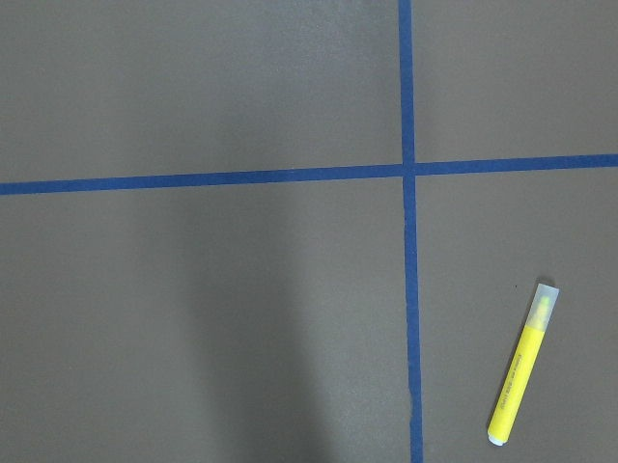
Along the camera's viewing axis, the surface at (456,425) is 36.6 centimeters out.
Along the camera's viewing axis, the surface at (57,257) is 37.9 centimeters out.
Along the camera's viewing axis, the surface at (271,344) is 37.2 centimeters out.
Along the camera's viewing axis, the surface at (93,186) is 37.4 centimeters out.
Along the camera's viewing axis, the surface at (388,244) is 36.2 centimeters out.
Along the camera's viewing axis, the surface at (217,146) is 36.7 centimeters out.
